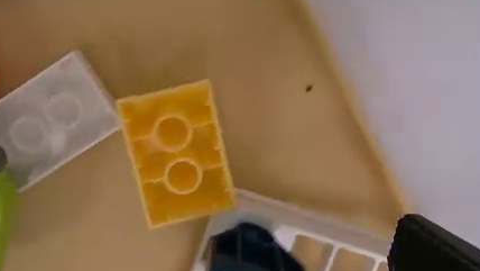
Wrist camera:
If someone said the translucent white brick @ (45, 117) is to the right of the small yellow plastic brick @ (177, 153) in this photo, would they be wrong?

Yes.

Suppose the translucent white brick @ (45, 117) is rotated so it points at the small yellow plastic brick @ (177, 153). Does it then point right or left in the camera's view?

Right.

